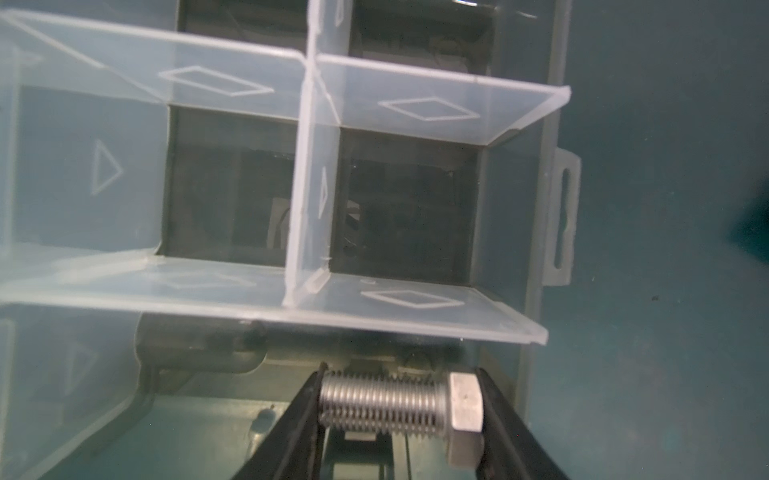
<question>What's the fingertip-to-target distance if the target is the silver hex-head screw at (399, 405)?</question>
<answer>About 1.7 cm from the silver hex-head screw at (399, 405).</answer>
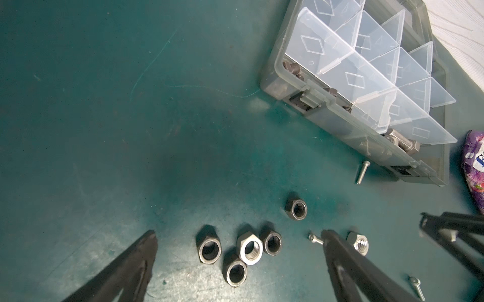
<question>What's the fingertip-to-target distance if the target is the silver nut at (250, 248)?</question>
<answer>About 8.7 cm from the silver nut at (250, 248).</answer>
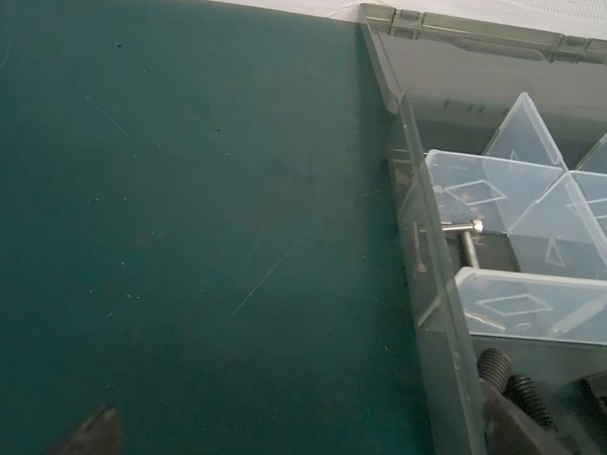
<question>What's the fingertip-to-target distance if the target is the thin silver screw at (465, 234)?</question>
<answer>About 16.6 cm from the thin silver screw at (465, 234).</answer>
